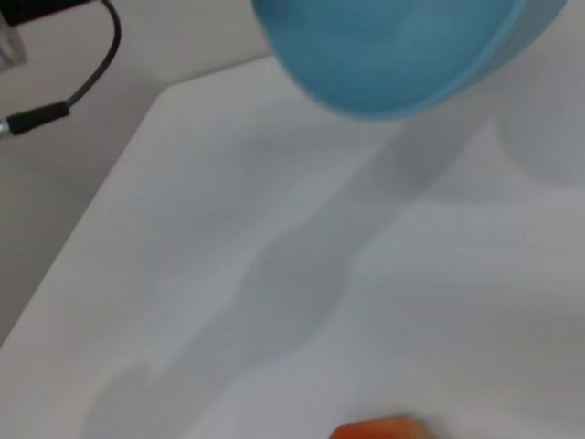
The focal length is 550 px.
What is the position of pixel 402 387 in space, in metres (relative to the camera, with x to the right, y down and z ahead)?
(0.051, 0.081, 0.272)

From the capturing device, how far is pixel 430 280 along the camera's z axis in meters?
0.295

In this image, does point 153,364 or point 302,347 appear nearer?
point 302,347

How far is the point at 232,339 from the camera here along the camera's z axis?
37.7 centimetres

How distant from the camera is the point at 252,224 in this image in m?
0.438

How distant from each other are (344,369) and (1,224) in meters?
1.200

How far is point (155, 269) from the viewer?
50.5 cm

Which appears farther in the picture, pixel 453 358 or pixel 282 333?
pixel 282 333

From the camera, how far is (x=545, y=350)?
0.238 metres

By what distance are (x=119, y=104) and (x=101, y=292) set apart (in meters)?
0.405

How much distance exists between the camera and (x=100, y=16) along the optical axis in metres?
0.665

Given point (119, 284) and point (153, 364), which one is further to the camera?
point (119, 284)

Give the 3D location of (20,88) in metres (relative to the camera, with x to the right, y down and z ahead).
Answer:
(-0.459, -0.219, 0.924)

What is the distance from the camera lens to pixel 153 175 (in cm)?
63.2

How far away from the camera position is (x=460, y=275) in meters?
0.285

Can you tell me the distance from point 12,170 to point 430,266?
123.7 cm

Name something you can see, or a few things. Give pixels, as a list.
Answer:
- black cable [82,87]

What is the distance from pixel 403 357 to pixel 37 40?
0.717 meters
